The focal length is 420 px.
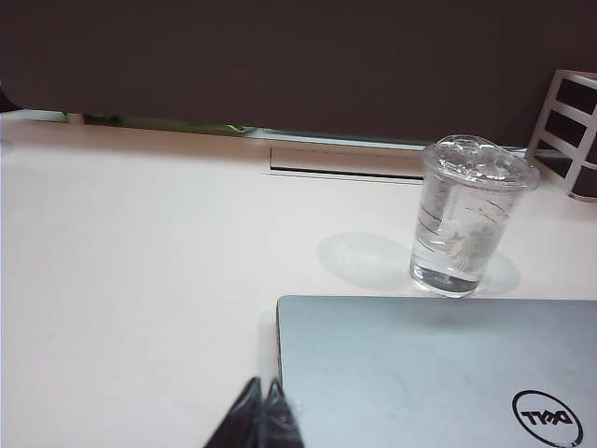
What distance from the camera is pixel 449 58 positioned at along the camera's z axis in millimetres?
661

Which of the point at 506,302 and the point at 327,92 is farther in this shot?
the point at 327,92

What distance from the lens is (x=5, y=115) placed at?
2.220 ft

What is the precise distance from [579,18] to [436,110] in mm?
243

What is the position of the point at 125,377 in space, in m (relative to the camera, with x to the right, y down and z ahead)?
(-0.117, 0.098, 0.274)

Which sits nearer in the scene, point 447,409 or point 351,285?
point 447,409

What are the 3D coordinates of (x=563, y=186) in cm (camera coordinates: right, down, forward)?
(38.8, -5.9, 64.3)

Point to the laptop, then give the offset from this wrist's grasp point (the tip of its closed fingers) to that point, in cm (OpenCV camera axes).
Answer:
(429, 373), offset (8.9, 5.9, 18.2)

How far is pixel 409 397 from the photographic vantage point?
25.9 cm

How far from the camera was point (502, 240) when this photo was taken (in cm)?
49.3

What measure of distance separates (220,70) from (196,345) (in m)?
0.479

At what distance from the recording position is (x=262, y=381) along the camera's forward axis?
0.283 meters

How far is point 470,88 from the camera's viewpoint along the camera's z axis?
0.686 metres

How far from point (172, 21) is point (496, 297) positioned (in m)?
0.561

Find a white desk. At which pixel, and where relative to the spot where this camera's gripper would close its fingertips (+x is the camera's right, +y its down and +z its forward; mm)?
(131, 279), offset (-140, 8, 266)

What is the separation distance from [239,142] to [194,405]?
48.9cm

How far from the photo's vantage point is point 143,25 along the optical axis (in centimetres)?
61.4

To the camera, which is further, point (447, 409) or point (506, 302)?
point (506, 302)

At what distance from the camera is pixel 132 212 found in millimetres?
457
